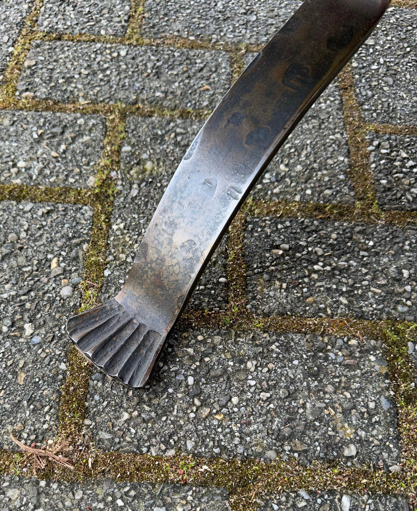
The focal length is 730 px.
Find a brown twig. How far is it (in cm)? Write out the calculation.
Location: (44, 455)
Edge pixels: (12, 439), (73, 466)
Size in the image = sqrt((73 - 12)**2 + (466 - 439)**2) = 67 px
True size ~ 4.0 cm
Distance = focal length * true size / size in the image = 730 * 4.0 / 67 = 43.6 cm
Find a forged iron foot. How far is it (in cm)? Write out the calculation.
Location: (115, 341)
Edge pixels: (78, 315), (148, 365)
Size in the image = sqrt((148 - 78)**2 + (365 - 315)**2) = 86 px
True size ~ 5.5 cm
Distance = focal length * true size / size in the image = 730 * 5.5 / 86 = 46.7 cm
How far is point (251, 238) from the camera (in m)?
0.54
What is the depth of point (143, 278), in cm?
47.6
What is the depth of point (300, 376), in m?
0.47
